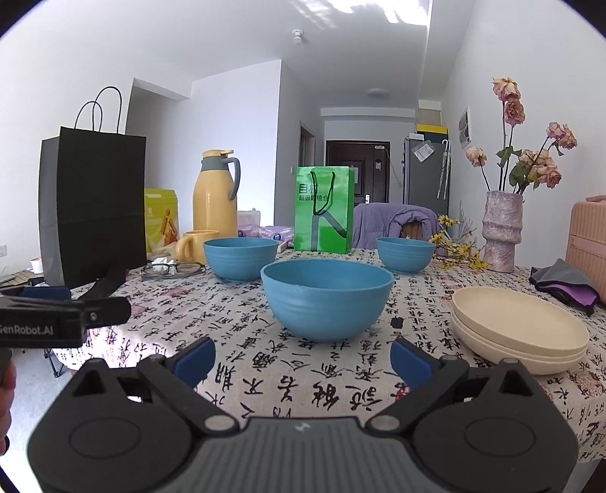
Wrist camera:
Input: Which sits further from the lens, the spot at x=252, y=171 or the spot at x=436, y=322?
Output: The spot at x=252, y=171.
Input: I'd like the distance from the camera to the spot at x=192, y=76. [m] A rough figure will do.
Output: About 2.9 meters.
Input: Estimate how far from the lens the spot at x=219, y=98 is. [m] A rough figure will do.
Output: About 2.9 meters.
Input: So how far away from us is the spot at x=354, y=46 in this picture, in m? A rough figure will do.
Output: About 2.2 meters.
